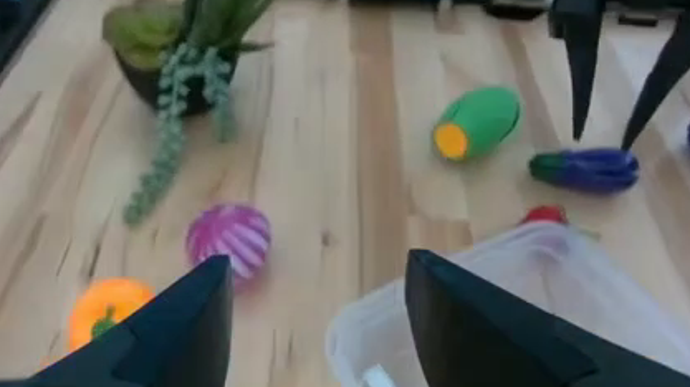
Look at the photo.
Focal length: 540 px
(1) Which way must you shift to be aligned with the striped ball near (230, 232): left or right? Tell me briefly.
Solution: left
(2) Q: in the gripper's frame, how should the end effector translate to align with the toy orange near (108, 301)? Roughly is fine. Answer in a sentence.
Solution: Move 0.10 meters left and 0.10 meters down.
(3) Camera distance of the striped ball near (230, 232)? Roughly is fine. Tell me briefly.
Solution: Looks like 0.32 meters.
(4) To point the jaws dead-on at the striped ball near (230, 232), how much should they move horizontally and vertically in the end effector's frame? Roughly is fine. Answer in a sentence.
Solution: The gripper should go 0.03 meters left and 0.08 meters down.
